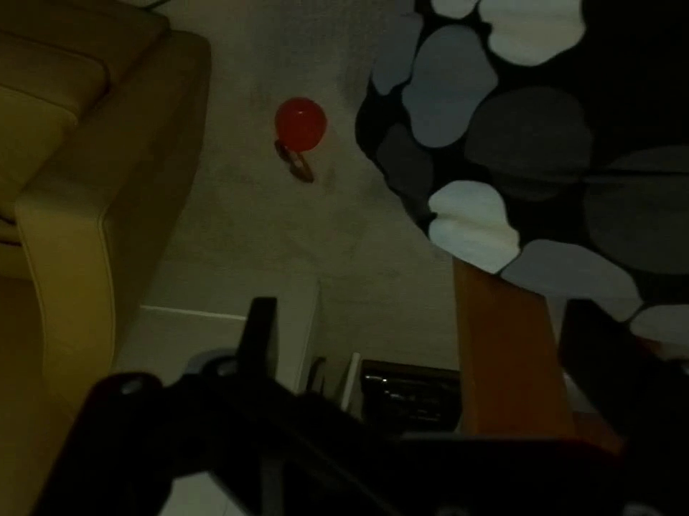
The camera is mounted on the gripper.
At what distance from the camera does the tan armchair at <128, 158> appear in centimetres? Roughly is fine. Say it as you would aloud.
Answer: seventy-six centimetres
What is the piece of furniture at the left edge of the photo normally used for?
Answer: It is normally used for sitting on.
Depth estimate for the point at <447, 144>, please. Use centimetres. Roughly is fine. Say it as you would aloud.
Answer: fifty centimetres
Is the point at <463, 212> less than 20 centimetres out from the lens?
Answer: no
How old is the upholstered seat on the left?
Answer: Can't tell from the photo.
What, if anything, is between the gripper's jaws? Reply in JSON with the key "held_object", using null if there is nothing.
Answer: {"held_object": null}
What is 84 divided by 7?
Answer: 84 divided by 7 is 12.
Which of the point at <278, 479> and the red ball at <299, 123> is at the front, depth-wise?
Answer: the point at <278, 479>
